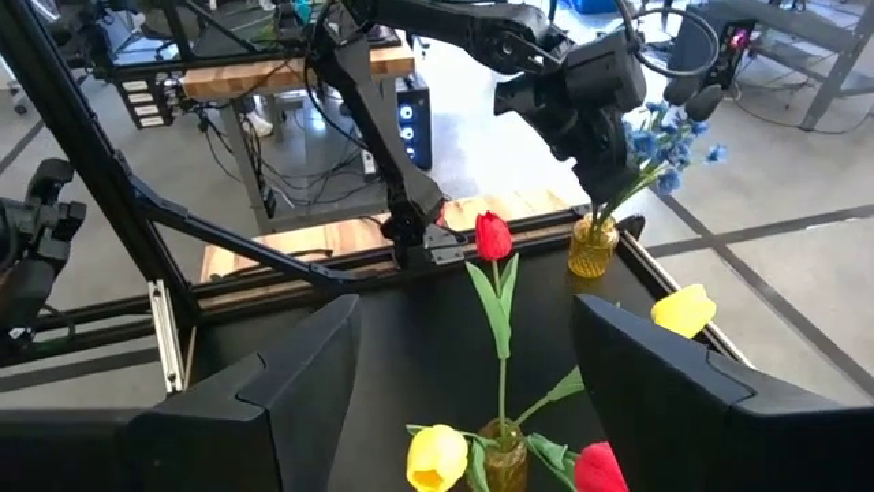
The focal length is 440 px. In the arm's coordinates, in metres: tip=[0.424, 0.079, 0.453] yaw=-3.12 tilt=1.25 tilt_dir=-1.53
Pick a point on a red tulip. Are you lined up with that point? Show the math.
Red tulip: at (493, 231)
Where the gripper would land if lowered straight down: below the picture
Error right in the picture ≈ 0.036 m
Error up in the picture ≈ 0.256 m
Picture right, in the arm's axes = (cos(yaw), sin(yaw)) = (cos(-3.12), sin(-3.12)) = (-1.000, -0.022)
Picture up, in the arm's axes = (-sin(yaw), cos(yaw)) = (0.022, -1.000)
Move = error right × picture right + error up × picture up = 0.036 × (-1.000, -0.022) + 0.256 × (0.022, -1.000) = (-0.030, -0.257) m
Target = tip + move = (0.424, 0.079) + (-0.030, -0.257) = (0.394, -0.178) m
Distance to move = √((-0.030)² + (-0.257)²) = 0.259 m
Lined up (within 0.02 m)? 0.259 ≥ 0.02, so no
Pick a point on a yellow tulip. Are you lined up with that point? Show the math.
Yellow tulip: at (439, 446)
Where the gripper would land if lowered straight down: below the picture
Error right in the picture ≈ -0.016 m
Error up in the picture ≈ 0.045 m
Picture right, in the arm's axes = (cos(yaw), sin(yaw)) = (cos(-3.12), sin(-3.12)) = (-1.000, -0.022)
Picture up, in the arm's axes = (-sin(yaw), cos(yaw)) = (0.022, -1.000)
Move = error right × picture right + error up × picture up = -0.016 × (-1.000, -0.022) + 0.045 × (0.022, -1.000) = (0.017, -0.045) m
Target = tip + move = (0.424, 0.079) + (0.017, -0.045) = (0.441, 0.034) m
Distance to move = √(0.017² + (-0.045)²) = 0.048 m
Lined up (within 0.02 m)? 0.048 ≥ 0.02, so no
